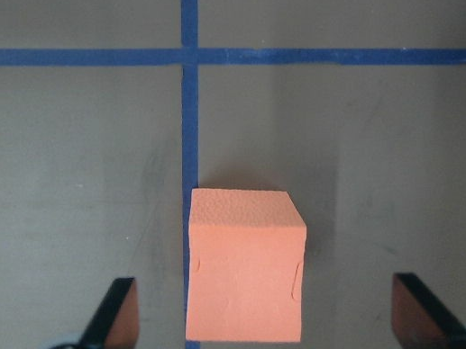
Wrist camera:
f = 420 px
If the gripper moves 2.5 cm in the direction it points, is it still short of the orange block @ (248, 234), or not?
Yes
